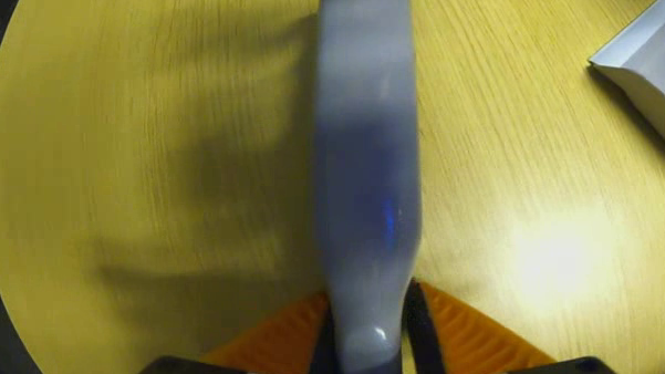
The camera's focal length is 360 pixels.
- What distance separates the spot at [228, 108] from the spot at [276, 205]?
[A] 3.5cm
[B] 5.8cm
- B
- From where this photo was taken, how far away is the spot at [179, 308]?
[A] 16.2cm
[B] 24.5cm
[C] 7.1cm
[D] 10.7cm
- A
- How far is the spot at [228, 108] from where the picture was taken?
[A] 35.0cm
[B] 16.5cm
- B
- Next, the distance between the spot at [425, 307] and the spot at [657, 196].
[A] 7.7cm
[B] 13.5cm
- B
